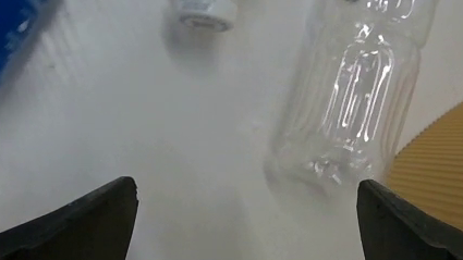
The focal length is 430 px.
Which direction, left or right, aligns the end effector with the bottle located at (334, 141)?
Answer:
right
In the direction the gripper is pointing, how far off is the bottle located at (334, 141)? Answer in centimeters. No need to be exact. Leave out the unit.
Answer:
7
